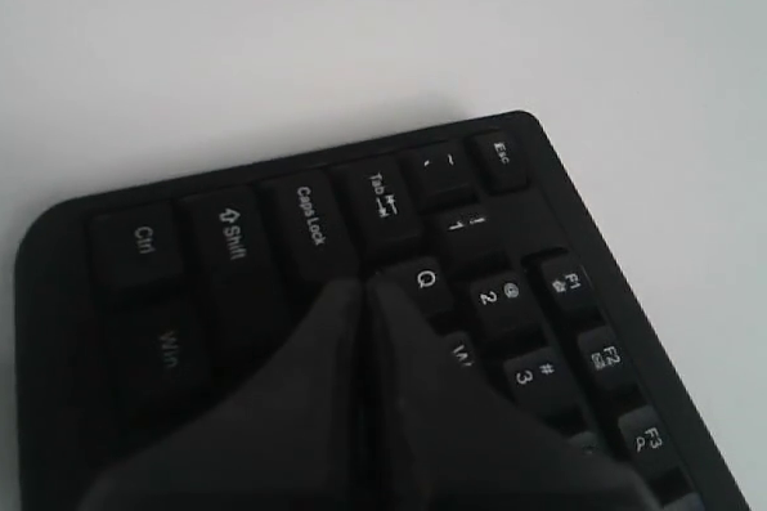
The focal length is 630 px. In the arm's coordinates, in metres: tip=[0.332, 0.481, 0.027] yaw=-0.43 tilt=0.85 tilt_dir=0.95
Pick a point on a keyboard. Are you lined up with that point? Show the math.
Keyboard: at (143, 238)
Spot straight below the gripper: (324, 383)
Gap right in the image ≈ -0.045 m
Gap up in the image ≈ 0.026 m
Image right, in the arm's axes = (cos(yaw), sin(yaw)) = (cos(-0.43), sin(-0.43)) = (0.909, -0.417)
Image up, in the arm's axes = (-sin(yaw), cos(yaw)) = (0.417, 0.909)
Move = gap right · image right + gap up · image up = -0.045 · (0.909, -0.417) + 0.026 · (0.417, 0.909) = (-0.030, 0.042) m
Goal = tip + move = (0.332, 0.481) + (-0.030, 0.042) = (0.302, 0.523) m
Distance to move = √((-0.030)² + 0.042²) = 0.052 m
Lined up (within 0.02 m)? 0.052 ≥ 0.02, so no
